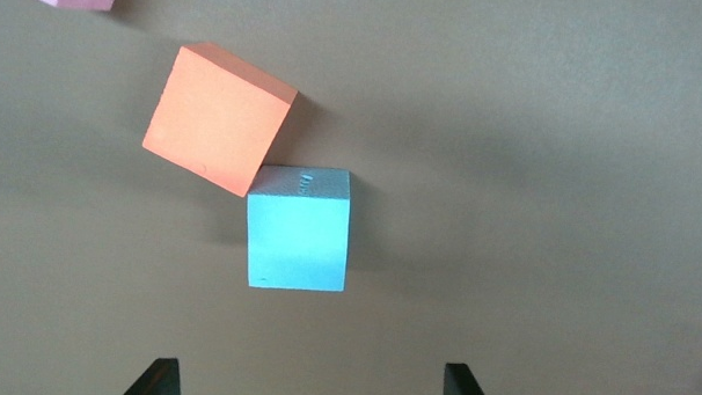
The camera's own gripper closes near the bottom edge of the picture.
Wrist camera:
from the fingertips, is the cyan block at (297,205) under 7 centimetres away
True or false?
False.
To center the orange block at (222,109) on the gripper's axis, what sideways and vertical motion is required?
Left 5.2 centimetres, up 11.1 centimetres.
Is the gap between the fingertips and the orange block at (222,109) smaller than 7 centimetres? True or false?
False.
